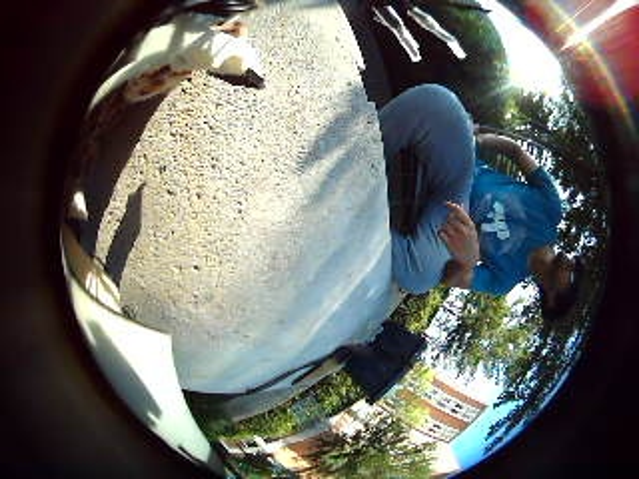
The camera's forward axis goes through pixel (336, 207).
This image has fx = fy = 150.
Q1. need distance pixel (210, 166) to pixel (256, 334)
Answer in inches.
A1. 8.0 inches

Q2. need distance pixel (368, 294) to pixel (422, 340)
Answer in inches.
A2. 26.6 inches

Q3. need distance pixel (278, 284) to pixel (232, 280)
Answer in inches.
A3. 2.0 inches

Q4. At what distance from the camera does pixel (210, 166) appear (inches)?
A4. 3.1 inches

